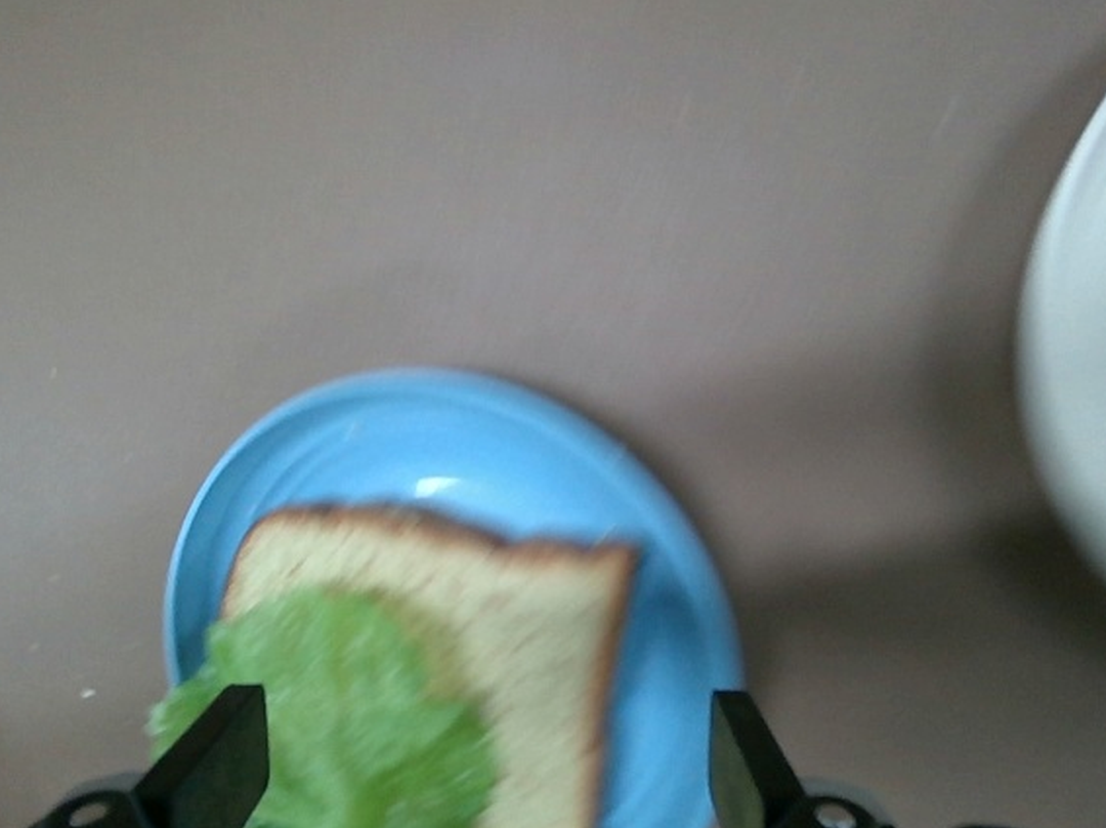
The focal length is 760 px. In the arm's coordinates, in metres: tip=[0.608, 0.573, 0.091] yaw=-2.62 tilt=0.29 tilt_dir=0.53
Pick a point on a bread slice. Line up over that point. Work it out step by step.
Bread slice: pixel (534, 610)
Spot straight below the gripper: (574, 603)
Offset right in the picture ≈ -0.013 m
Offset up in the picture ≈ -0.003 m
Picture right, in the arm's axes = (cos(yaw), sin(yaw)) = (cos(-2.62), sin(-2.62)) = (-0.867, -0.498)
Picture up, in the arm's axes = (-sin(yaw), cos(yaw)) = (0.498, -0.867)
Move = offset right · picture right + offset up · picture up = -0.013 · (-0.867, -0.498) + (-0.003) · (0.498, -0.867) = (0.010, 0.009) m
Target = tip + move = (0.608, 0.573) + (0.010, 0.009) = (0.618, 0.582) m
Length of the move = √(0.010² + 0.009²) = 0.013 m
Lined up already (within 0.02 m)? 0.013 < 0.02, so yes
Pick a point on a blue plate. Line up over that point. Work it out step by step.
Blue plate: pixel (473, 448)
Spot straight below the gripper: (574, 603)
Offset right in the picture ≈ -0.036 m
Offset up in the picture ≈ 0.046 m
Picture right, in the arm's axes = (cos(yaw), sin(yaw)) = (cos(-2.62), sin(-2.62)) = (-0.867, -0.498)
Picture up, in the arm's axes = (-sin(yaw), cos(yaw)) = (0.498, -0.867)
Move = offset right · picture right + offset up · picture up = -0.036 · (-0.867, -0.498) + 0.046 · (0.498, -0.867) = (0.054, -0.022) m
Target = tip + move = (0.608, 0.573) + (0.054, -0.022) = (0.662, 0.551) m
Length of the move = √(0.054² + (-0.022)²) = 0.058 m
Lined up already (within 0.02 m)? 0.058 ≥ 0.02, so no
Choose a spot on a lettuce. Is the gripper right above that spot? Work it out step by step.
Lettuce: pixel (374, 801)
Spot straight below the gripper: (574, 603)
Offset right in the picture ≈ -0.058 m
Offset up in the picture ≈ -0.060 m
Picture right, in the arm's axes = (cos(yaw), sin(yaw)) = (cos(-2.62), sin(-2.62)) = (-0.867, -0.498)
Picture up, in the arm's axes = (-sin(yaw), cos(yaw)) = (0.498, -0.867)
Move = offset right · picture right + offset up · picture up = -0.058 · (-0.867, -0.498) + (-0.060) · (0.498, -0.867) = (0.020, 0.081) m
Target = tip + move = (0.608, 0.573) + (0.020, 0.081) = (0.628, 0.654) m
Length of the move = √(0.020² + 0.081²) = 0.083 m
Lined up (within 0.02 m)? 0.083 ≥ 0.02, so no
